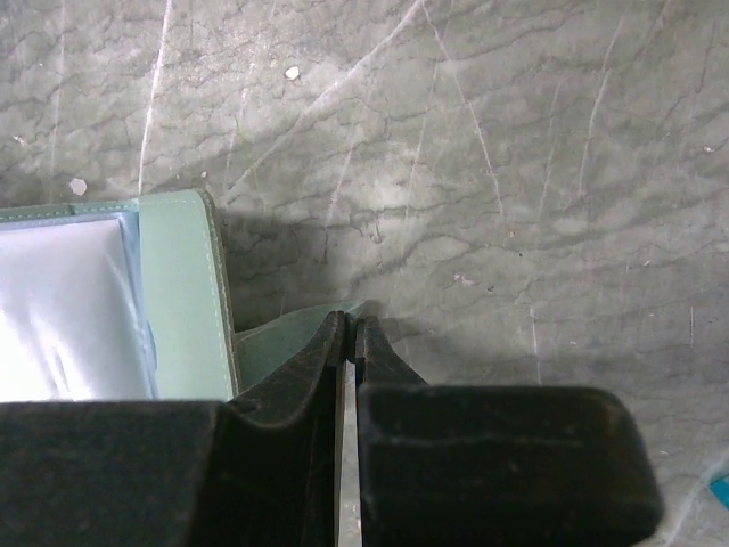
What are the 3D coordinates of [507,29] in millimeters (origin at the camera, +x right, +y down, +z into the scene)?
(39, -70, 129)

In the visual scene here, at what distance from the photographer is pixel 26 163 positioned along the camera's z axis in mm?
176

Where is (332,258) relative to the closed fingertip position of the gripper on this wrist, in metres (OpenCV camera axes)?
(-0.011, -0.021, 0.006)

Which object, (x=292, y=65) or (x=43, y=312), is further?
(x=43, y=312)

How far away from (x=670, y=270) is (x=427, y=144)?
83 mm

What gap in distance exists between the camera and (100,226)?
0.17 metres

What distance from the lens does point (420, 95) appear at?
0.14 m

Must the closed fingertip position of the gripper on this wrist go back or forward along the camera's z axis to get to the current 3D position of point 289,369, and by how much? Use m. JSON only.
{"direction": "back", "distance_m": 0.053}

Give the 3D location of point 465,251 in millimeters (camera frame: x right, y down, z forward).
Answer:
(30, -6, 145)

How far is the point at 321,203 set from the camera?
0.15m

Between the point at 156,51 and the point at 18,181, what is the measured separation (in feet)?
0.27

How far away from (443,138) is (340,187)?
0.04 meters

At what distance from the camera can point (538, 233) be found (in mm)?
139

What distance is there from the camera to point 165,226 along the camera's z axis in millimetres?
156

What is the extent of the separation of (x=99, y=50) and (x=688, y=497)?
0.835 ft

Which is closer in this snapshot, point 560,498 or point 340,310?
point 560,498

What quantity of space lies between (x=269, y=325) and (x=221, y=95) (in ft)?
0.27

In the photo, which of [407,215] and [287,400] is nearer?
[287,400]

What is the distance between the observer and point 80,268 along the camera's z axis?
173 mm

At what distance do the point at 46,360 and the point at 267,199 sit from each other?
12.3 centimetres

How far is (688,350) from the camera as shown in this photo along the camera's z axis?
0.14 meters

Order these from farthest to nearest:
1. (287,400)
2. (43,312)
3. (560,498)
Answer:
1. (43,312)
2. (287,400)
3. (560,498)

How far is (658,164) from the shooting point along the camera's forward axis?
12.8 cm

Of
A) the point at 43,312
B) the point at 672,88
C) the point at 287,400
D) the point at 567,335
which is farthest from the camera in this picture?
the point at 43,312

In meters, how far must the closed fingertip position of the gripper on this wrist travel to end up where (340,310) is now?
0.01

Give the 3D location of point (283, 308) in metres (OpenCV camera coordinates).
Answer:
(-0.033, 0.014, 0.164)

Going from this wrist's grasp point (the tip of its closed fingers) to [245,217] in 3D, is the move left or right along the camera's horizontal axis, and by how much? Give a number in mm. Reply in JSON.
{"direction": "left", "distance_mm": 42}
